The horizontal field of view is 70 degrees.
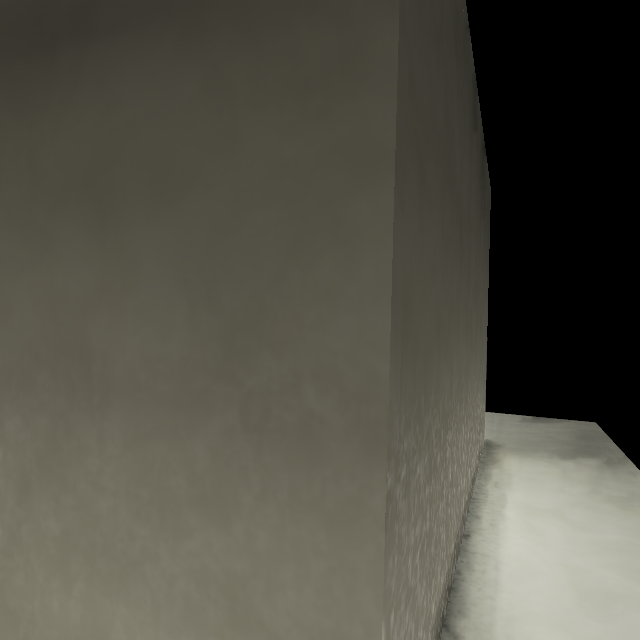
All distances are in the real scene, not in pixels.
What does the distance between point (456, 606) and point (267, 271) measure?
1791mm

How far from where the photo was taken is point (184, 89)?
3.679 ft

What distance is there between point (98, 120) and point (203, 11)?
40.1 cm

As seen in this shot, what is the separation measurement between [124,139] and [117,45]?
0.847ft

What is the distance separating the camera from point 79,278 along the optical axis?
124.8 cm

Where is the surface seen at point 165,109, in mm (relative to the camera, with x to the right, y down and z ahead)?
(-388, -529, 1143)

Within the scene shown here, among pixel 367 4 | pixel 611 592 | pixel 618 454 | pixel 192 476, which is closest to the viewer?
pixel 367 4

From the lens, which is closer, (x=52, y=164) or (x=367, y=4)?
(x=367, y=4)

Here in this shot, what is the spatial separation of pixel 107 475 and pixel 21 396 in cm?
38.9

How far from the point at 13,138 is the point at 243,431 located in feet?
3.745

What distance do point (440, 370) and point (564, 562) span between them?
5.181ft

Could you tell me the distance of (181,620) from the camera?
1.095m

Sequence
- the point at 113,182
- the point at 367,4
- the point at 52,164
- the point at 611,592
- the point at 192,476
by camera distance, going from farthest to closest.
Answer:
1. the point at 611,592
2. the point at 52,164
3. the point at 113,182
4. the point at 192,476
5. the point at 367,4

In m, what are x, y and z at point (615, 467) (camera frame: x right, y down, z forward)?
(2.633, 1.314, 4.051)

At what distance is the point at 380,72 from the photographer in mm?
929

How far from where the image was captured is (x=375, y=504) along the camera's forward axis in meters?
0.916

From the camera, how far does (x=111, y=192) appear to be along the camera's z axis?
1.209m

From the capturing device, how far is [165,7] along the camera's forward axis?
114.9 centimetres

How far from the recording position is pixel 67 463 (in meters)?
1.253

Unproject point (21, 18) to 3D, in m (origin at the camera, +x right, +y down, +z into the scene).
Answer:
(-0.894, -0.903, 1.362)

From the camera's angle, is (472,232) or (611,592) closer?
(611,592)

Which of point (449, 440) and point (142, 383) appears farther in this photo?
point (449, 440)

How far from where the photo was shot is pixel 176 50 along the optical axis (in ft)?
3.718
